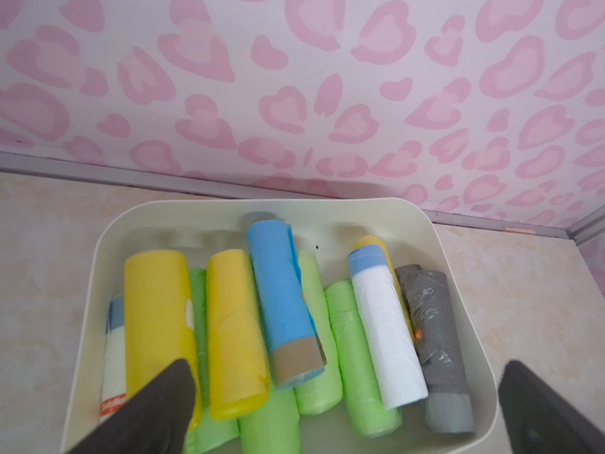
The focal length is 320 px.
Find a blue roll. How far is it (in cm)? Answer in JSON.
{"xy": [284, 303], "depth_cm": 28.7}
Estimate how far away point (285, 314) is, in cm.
28.1
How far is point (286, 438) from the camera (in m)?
0.264
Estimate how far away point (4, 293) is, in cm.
29.1
